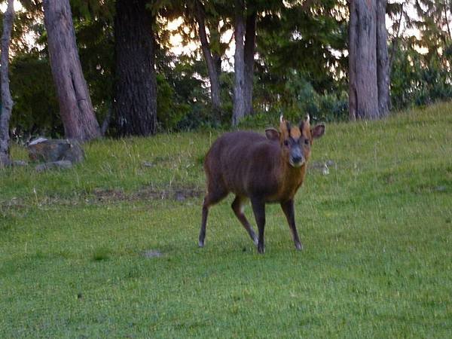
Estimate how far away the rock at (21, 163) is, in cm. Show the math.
Edge pixels: (12, 163), (28, 163)
Real size: about 28.5 cm
Apparent size = 28 - 12 = 16 px
Focal length: about 960 px
Depth = focal length * real size / apparent size = 960 * 28.5 / 16 = 1710.0 cm
